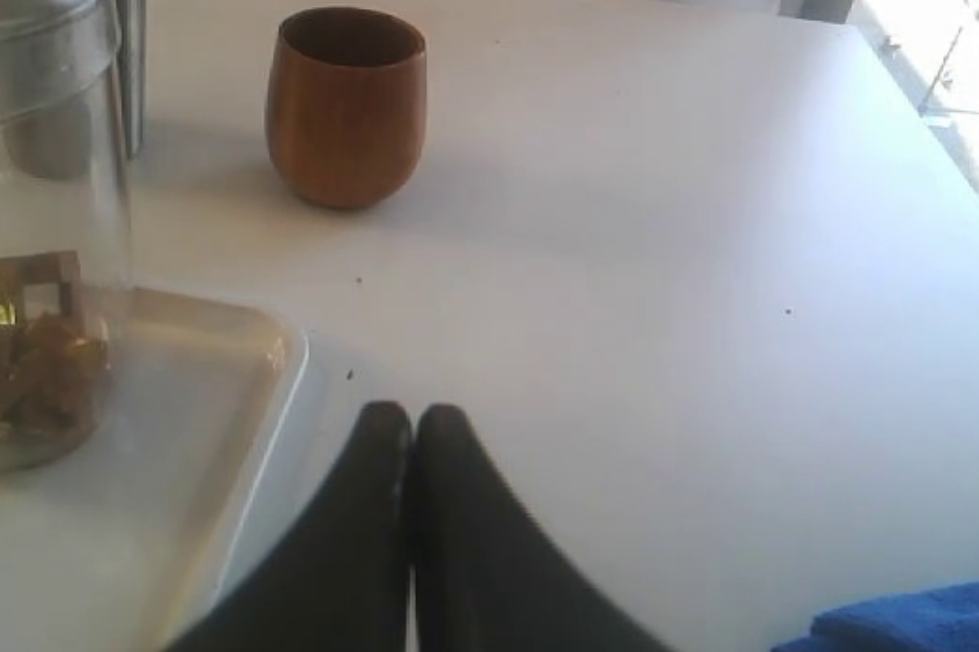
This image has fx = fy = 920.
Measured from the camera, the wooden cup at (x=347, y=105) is 396 millimetres away.
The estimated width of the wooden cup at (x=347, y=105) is 72 millimetres.
